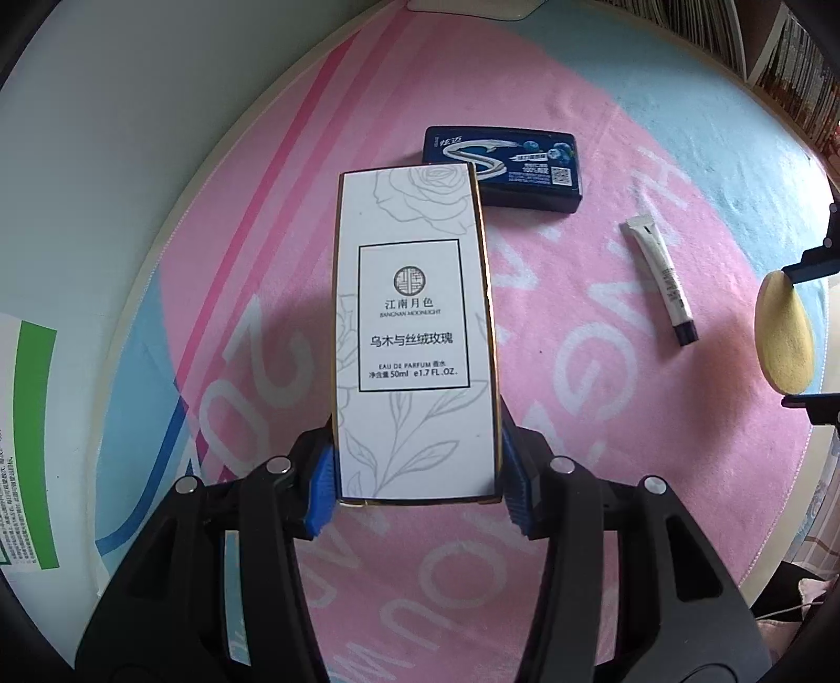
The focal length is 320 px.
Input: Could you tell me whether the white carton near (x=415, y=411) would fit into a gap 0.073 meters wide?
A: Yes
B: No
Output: A
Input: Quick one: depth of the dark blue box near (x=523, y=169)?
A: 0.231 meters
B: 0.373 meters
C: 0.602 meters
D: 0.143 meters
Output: D
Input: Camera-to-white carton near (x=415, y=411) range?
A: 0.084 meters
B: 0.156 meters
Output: A
